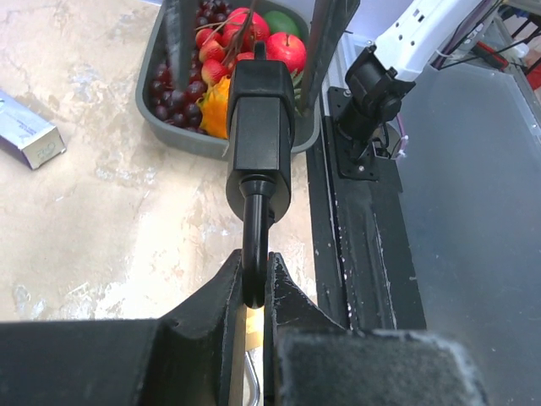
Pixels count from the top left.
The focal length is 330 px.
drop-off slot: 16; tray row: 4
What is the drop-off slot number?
16

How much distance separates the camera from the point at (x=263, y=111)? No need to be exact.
12 cm

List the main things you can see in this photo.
Gripper, bin of fruit, small box, robot arm, tabletop

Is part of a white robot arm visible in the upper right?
Yes, part of a white robot arm is visible there.

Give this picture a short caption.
Robot gripper over a worn tabletop

